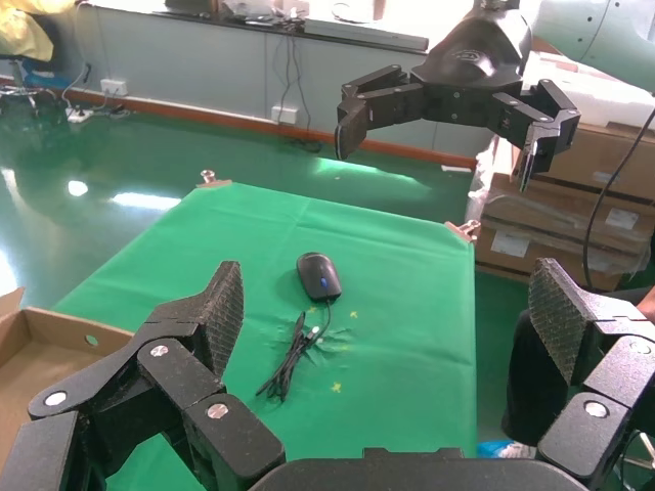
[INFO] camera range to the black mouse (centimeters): 68.9
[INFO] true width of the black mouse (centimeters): 5.5
